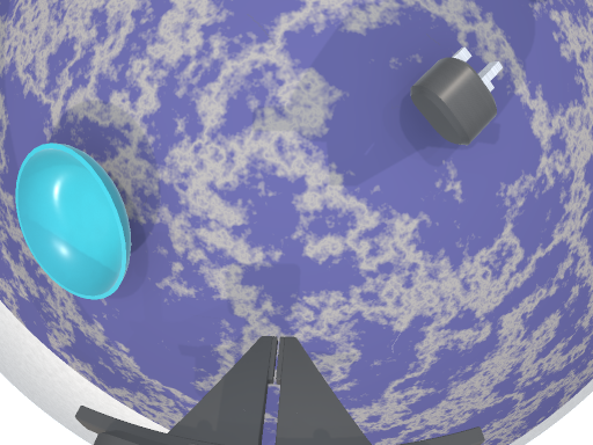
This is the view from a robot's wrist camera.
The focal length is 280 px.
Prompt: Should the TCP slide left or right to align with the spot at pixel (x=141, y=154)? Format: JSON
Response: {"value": "left"}

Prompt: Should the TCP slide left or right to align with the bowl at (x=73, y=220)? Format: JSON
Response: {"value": "left"}

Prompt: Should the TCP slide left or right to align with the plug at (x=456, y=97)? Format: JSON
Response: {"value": "right"}

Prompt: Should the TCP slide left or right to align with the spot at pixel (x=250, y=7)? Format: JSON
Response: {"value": "left"}

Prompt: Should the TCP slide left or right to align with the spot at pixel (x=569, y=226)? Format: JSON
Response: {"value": "right"}

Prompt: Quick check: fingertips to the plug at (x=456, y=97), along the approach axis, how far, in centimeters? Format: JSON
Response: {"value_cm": 4.0}

